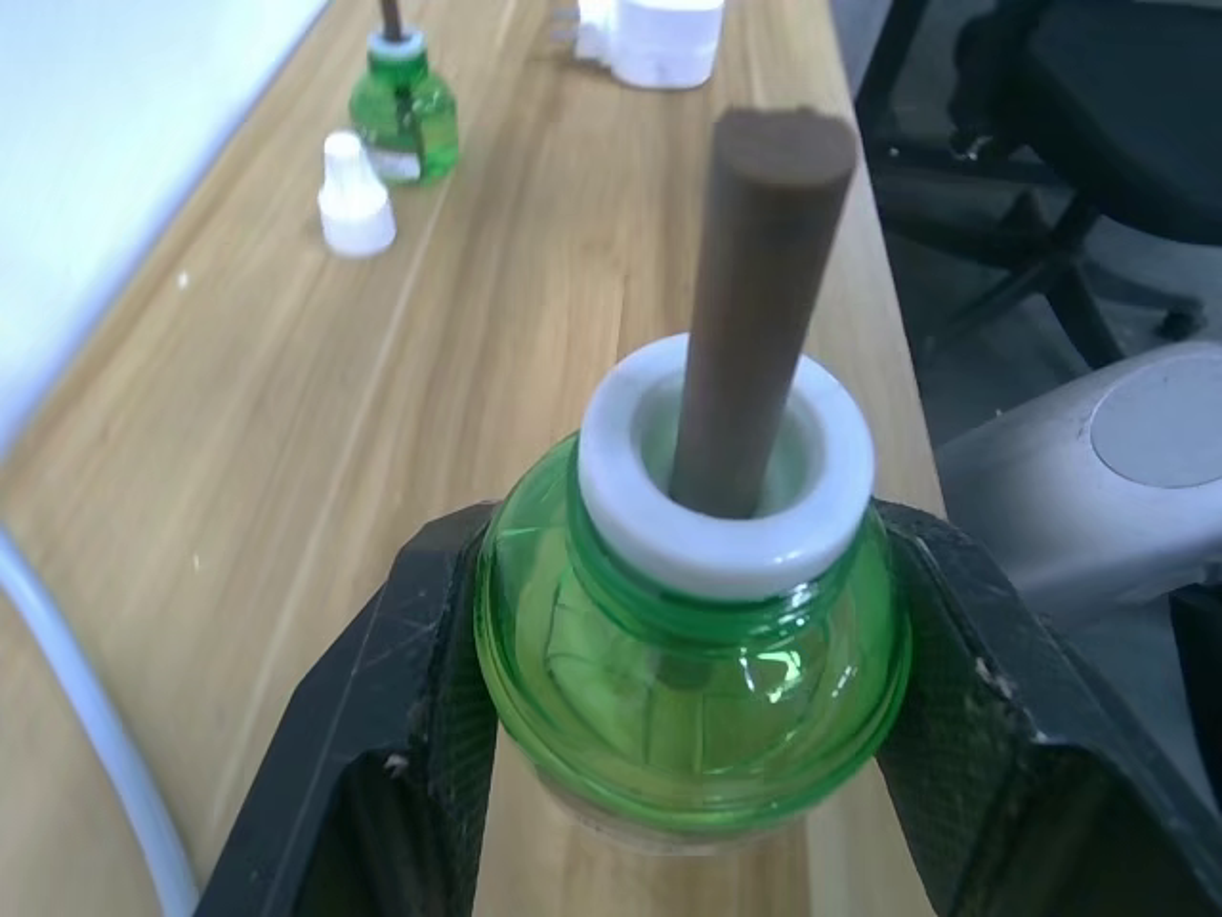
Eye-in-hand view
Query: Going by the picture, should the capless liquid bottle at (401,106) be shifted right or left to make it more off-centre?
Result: Left.
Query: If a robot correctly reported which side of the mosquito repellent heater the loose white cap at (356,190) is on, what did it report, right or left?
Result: Left.
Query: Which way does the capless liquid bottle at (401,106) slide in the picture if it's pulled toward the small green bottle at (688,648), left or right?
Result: Right.
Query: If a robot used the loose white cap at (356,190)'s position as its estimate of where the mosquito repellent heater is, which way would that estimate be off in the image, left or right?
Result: Left.
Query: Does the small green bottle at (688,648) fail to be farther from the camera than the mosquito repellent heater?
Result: Yes.
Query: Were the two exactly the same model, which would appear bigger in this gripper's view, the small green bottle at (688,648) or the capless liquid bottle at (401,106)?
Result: The small green bottle.
